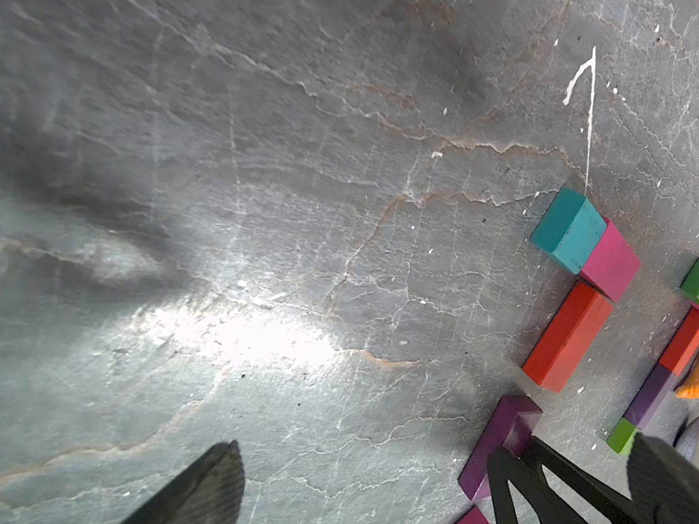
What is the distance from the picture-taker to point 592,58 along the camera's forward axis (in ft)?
0.489

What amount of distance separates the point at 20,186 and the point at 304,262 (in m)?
0.066

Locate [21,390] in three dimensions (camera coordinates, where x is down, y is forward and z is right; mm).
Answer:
(29, 120, -77)

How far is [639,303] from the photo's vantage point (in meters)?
0.266

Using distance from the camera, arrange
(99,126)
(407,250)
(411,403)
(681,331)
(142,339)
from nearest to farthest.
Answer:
(99,126) → (142,339) → (407,250) → (411,403) → (681,331)

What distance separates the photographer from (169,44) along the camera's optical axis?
3.87 inches

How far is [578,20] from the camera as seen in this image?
138mm

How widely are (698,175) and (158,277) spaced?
310 millimetres

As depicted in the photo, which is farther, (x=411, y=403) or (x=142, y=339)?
(x=411, y=403)

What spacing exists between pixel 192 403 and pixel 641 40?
8.81 inches

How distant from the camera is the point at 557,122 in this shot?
156 millimetres

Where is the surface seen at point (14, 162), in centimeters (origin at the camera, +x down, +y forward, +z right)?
(-1.9, 9.9, -6.6)

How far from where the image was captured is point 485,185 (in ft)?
0.505

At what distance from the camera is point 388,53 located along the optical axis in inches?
4.60

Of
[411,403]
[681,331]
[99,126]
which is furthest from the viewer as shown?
[681,331]

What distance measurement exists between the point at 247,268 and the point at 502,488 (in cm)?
17.7

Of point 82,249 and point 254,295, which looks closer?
point 82,249

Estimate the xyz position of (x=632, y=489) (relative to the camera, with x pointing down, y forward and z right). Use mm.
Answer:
(51, 86, 67)

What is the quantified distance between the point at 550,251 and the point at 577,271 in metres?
0.026

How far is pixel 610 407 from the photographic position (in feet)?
1.062

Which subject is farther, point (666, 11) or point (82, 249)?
point (666, 11)

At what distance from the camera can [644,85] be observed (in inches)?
6.67

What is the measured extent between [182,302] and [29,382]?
0.036 m
